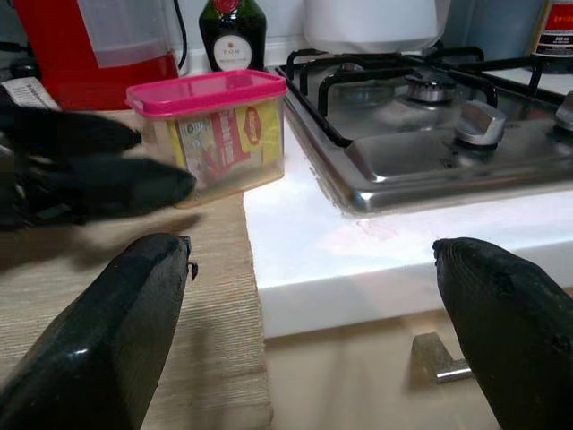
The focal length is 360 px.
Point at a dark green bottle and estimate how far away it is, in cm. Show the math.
Position in the image: (231, 24)
Endpoints: (201, 35), (265, 35)
Apparent span = 265 − 201 = 64 px
Physical span ≈ 9.4 cm
Distance = focal length × physical span ÷ apparent span = 360 × 9.4 ÷ 64 = 52.9 cm
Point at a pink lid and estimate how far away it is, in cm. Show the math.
Position in the image: (206, 98)
Endpoints: (128, 104), (285, 81)
Apparent span = √((285 − 128)² + (104 − 81)²) = 159 px
Physical span ≈ 9.4 cm
Distance = focal length × physical span ÷ apparent span = 360 × 9.4 ÷ 159 = 21.3 cm
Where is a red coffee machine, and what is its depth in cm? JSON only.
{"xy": [96, 48], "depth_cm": 41.6}
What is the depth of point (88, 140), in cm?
20.3
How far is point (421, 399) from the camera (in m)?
0.266
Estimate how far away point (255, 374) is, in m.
0.170
